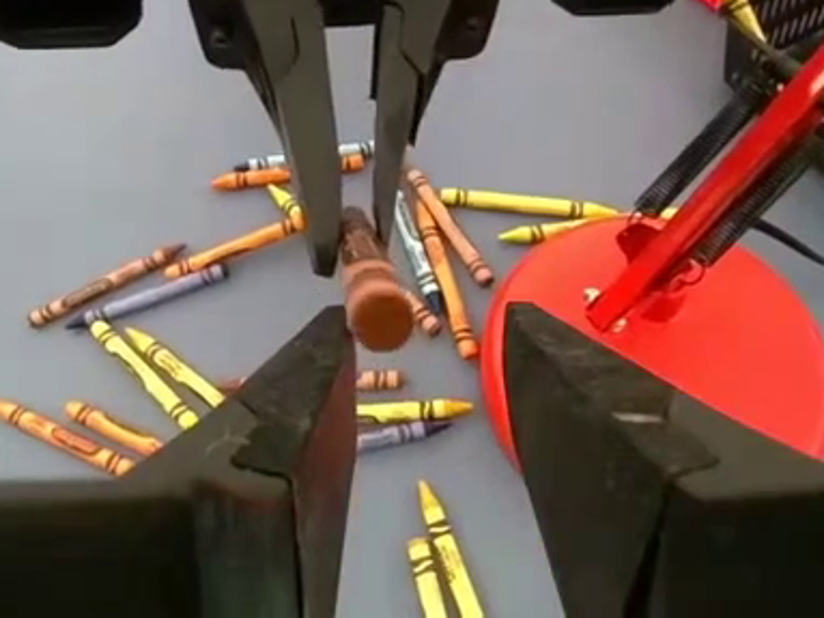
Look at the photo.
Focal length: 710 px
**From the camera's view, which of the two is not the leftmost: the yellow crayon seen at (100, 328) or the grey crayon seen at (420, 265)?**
The grey crayon.

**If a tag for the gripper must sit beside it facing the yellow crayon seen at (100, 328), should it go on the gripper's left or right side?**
Left.

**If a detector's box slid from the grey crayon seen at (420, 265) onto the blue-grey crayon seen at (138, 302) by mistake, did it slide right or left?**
Left.

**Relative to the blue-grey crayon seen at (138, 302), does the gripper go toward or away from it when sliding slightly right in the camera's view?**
Away from.

